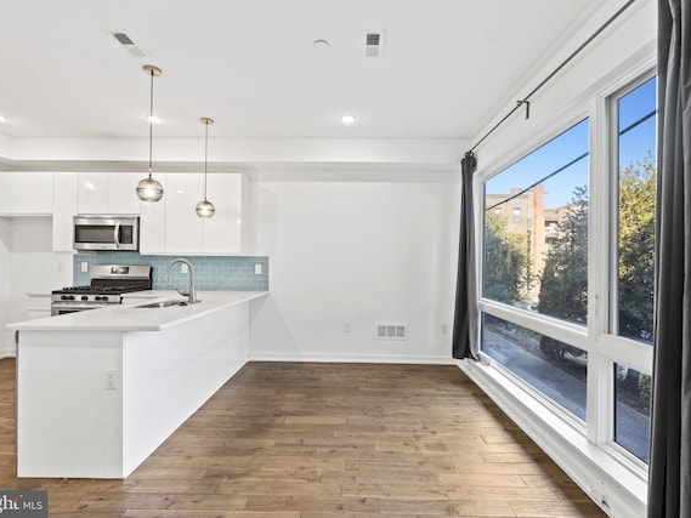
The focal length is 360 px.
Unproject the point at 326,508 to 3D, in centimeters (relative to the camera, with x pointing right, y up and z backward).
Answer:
(-10, -130, -188)

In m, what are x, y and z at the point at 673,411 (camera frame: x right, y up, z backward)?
(1.22, -0.57, -1.32)

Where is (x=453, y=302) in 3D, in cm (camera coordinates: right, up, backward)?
(138, -56, -459)

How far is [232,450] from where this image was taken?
8.01 feet

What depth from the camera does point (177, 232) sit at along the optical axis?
14.2 feet

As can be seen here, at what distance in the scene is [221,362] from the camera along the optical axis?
374cm

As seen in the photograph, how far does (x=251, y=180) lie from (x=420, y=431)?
3.50 m

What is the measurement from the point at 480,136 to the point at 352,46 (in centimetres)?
199

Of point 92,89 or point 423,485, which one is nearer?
point 423,485

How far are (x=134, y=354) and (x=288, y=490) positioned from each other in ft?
4.04

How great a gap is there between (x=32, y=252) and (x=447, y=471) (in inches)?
218

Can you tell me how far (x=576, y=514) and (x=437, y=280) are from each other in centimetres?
296

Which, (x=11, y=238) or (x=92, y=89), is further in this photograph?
(x=11, y=238)

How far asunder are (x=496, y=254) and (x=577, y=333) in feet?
5.60

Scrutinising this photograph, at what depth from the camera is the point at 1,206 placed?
14.5 feet

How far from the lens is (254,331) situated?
468cm

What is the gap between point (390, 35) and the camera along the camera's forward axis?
2.33 metres

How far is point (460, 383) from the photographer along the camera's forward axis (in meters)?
3.83

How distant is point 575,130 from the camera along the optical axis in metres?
2.52

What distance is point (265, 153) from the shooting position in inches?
170

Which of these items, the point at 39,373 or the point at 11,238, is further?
the point at 11,238

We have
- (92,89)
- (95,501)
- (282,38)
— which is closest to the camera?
(95,501)

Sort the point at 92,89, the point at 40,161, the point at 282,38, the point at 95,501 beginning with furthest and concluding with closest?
the point at 40,161
the point at 92,89
the point at 282,38
the point at 95,501
